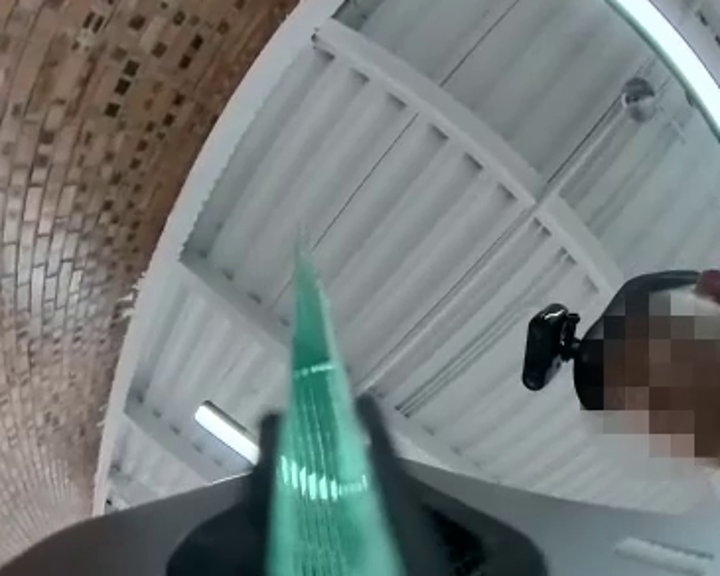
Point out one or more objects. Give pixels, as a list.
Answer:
- strip light [644,8]
- glass shelf [310,413]

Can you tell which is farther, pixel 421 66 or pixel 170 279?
pixel 170 279

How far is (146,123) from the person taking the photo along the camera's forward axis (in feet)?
2.626

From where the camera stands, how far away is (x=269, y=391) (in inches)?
78.31

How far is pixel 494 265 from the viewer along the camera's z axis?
157.8 cm

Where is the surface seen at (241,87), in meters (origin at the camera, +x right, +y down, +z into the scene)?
(-0.485, -0.856, 1.093)

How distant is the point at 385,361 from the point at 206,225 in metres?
1.364

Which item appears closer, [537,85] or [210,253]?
[537,85]

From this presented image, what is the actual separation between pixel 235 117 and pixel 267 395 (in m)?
1.752

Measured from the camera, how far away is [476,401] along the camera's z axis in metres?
1.794

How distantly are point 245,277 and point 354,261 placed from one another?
27.25 inches

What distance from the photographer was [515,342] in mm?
1663

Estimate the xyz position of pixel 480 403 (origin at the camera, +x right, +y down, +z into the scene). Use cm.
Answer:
(79.5, 74.3, 179.6)

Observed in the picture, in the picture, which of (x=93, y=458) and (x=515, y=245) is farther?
(x=93, y=458)

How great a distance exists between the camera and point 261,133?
154.6 cm

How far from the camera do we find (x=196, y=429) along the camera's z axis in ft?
7.295

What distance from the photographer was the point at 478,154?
1397 millimetres

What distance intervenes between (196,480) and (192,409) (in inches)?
39.76
